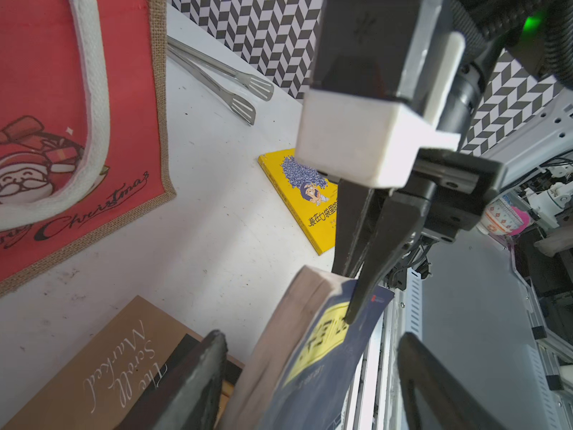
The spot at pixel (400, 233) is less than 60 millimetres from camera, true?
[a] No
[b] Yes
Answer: a
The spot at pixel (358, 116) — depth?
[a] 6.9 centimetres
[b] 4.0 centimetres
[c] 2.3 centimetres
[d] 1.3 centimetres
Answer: a
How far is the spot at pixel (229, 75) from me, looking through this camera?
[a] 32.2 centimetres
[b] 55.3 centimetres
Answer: b
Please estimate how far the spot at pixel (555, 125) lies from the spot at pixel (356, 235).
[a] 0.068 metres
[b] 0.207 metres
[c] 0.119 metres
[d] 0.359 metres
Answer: d
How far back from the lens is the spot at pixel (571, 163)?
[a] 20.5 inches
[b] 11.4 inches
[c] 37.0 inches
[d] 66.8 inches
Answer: b
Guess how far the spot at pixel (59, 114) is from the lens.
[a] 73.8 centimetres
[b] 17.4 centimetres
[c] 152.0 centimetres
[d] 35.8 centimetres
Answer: b
